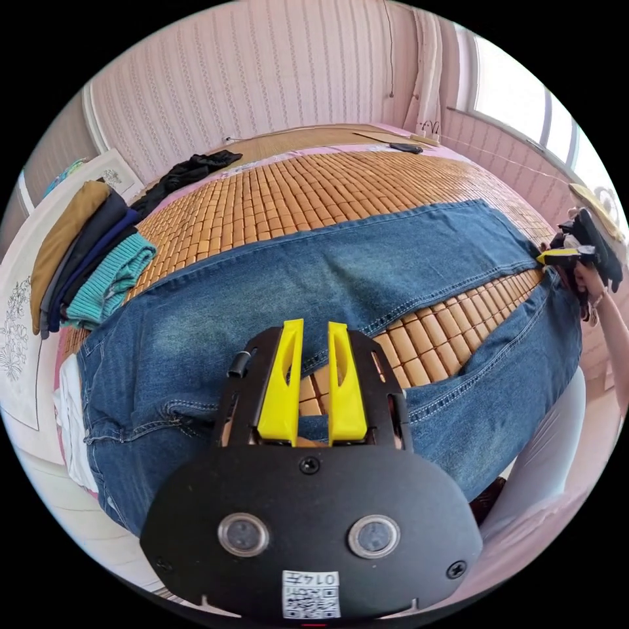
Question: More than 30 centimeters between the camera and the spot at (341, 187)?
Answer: yes

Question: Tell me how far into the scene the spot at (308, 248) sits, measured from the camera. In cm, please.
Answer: 28.6 centimeters

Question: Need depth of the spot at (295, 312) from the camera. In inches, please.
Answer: 9.0 inches

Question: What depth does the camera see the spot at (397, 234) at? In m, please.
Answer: 0.294 meters

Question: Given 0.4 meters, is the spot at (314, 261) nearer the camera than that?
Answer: yes

